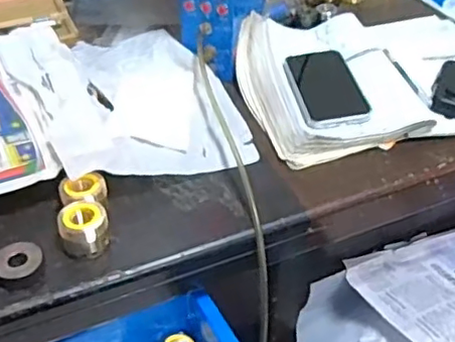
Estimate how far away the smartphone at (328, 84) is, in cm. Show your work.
Edges: (311, 52), (341, 123)
Actual size across the view ≈ 9.0 cm
Apparent size = √((341 - 311)² + (123 - 52)²) = 77 px
Focal length ≈ 610 px
Depth = focal length · actual size / apparent size = 610 · 9.0 / 77 = 71.3 cm
